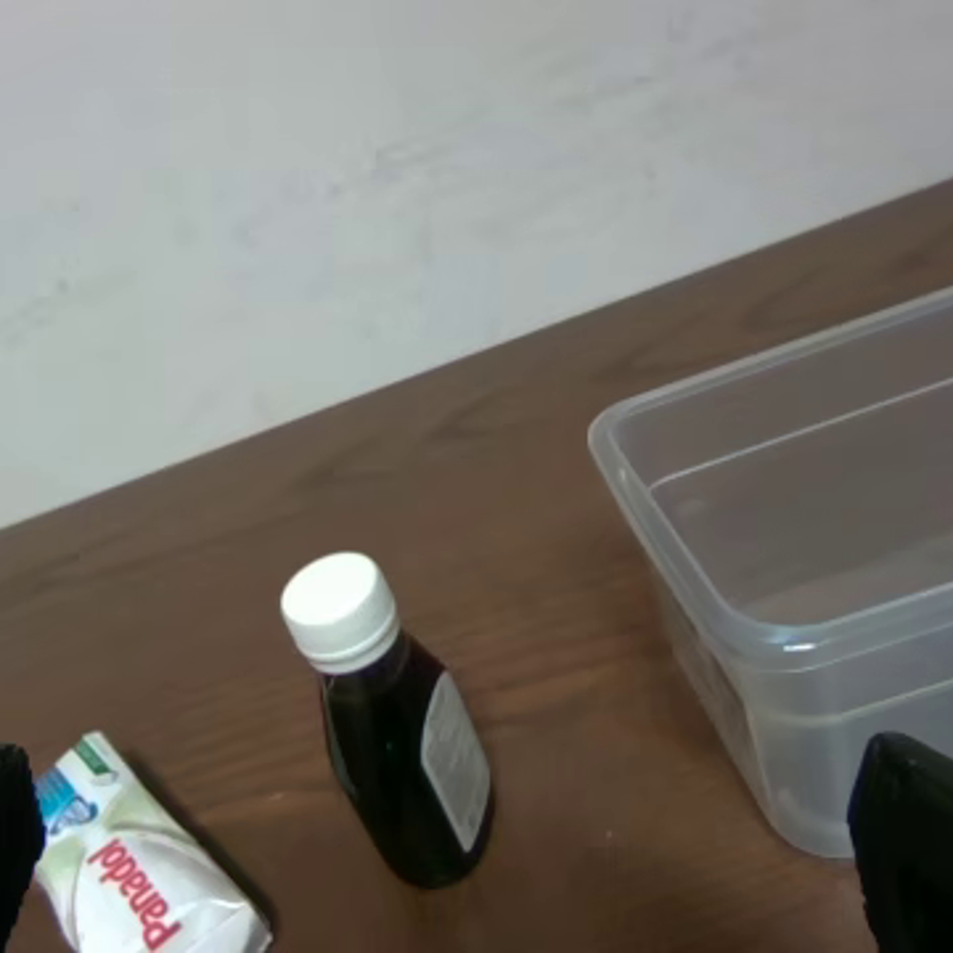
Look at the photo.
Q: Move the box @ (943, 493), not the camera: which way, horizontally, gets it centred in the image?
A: left
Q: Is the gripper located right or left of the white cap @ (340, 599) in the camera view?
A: right
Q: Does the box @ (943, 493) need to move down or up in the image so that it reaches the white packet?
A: down
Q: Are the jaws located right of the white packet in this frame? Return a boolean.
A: true
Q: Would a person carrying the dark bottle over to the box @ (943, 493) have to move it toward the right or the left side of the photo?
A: right
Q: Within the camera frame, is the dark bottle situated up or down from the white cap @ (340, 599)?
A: down
